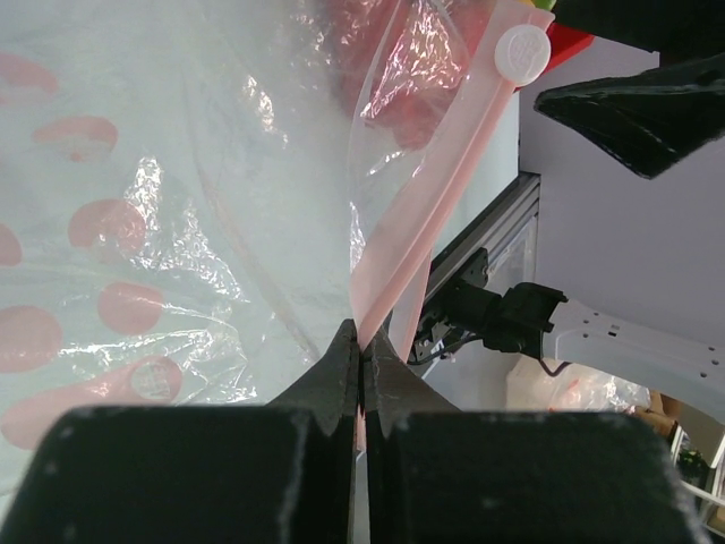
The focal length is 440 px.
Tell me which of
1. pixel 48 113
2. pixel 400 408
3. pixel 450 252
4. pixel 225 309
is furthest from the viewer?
pixel 450 252

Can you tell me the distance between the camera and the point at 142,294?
26.0cm

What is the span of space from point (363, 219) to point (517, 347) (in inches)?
10.88

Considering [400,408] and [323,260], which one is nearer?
[400,408]

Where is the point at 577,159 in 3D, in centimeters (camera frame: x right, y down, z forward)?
(35.2, -18.1, 73.2)

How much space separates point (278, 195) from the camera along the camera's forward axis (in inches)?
12.71

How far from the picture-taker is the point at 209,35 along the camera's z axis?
0.250 metres

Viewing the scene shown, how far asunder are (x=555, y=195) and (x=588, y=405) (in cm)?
46.4

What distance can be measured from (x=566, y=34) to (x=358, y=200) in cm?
40.7

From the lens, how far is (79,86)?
0.210 metres

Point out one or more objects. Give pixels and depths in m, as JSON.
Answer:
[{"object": "zip-top bag", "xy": [227, 204], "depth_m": 0.292}]

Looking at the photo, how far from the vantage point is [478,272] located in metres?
0.649

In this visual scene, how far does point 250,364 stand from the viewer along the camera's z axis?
1.149 feet

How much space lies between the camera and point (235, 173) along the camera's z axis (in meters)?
0.289

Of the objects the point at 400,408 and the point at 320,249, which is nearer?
the point at 400,408

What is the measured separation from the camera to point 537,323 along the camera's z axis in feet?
1.669

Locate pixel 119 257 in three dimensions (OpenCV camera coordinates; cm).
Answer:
(-14.3, -0.5, 24.5)

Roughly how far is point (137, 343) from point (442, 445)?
282 mm
